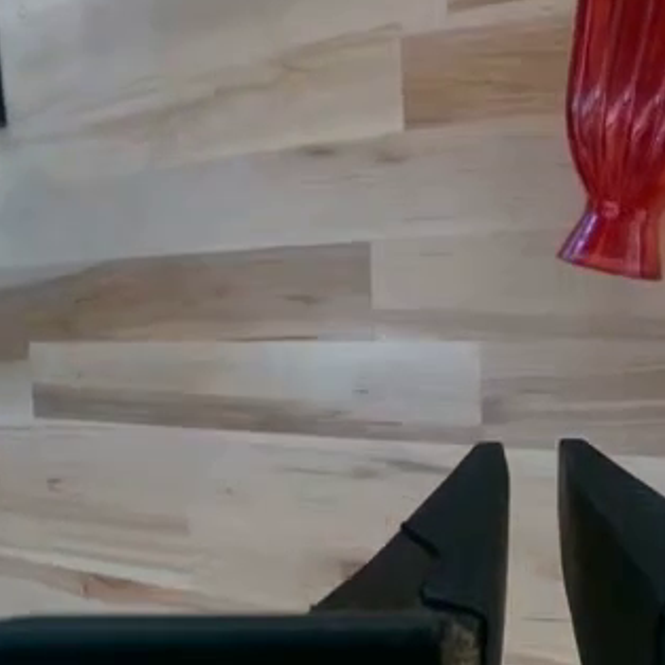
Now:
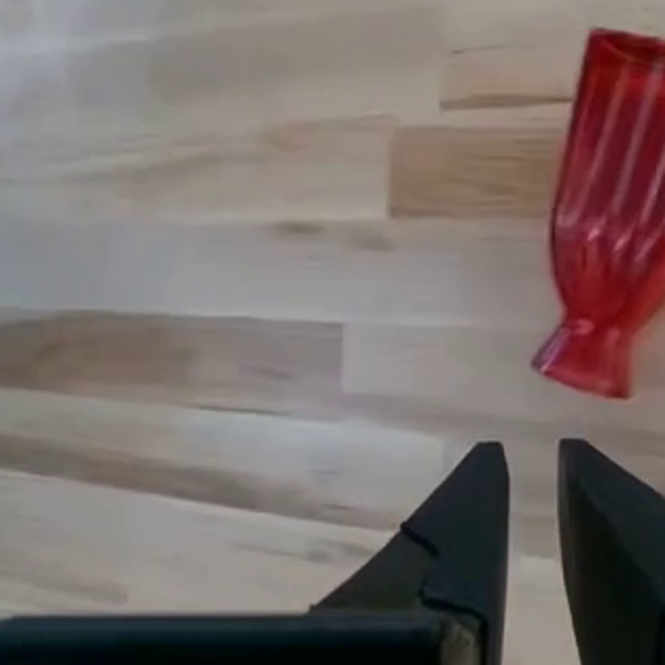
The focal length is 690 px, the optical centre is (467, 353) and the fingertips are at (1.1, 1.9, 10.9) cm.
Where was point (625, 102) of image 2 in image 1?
out of view
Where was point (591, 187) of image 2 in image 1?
[605, 71]
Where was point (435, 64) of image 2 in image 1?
out of view
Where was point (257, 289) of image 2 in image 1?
[281, 217]
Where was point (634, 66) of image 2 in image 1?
out of view
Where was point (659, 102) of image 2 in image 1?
out of view
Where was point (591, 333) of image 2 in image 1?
[617, 217]
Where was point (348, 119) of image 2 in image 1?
[356, 33]
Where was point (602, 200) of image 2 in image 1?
[617, 83]
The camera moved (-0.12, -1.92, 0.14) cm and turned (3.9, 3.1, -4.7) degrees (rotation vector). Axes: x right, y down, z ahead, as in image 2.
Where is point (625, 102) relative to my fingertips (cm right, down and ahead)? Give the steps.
In image 1: out of view, so can't triangulate
Estimated depth ≈ 20.8 cm
Right of the camera = (x - centre x) * depth / focal length = (625 - 467) * 20.8 / 690 = 4.8 cm
Down from the camera = (y - centre y) * depth / focal length = (102 - 353) * 20.8 / 690 = -7.6 cm
From the fingertips = (right, down, depth) - fingertips = (4.8, -7.6, 20.8) - (1.1, 1.9, 10.9) = (3.7, -9.5, 9.9) cm
Between the fingers? no
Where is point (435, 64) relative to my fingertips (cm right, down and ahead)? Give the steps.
In image 1: out of view, so can't triangulate
Estimated depth ≈ 28.2 cm
Right of the camera = (x - centre x) * depth / focal length = (435 - 467) * 28.2 / 690 = -1.3 cm
Down from the camera = (y - centre y) * depth / focal length = (64 - 353) * 28.2 / 690 = -11.8 cm
From the fingertips = (right, down, depth) - fingertips = (-1.3, -11.8, 28.2) - (1.1, 1.9, 10.9) = (-2.4, -13.7, 17.3) cm
Between the fingers? no
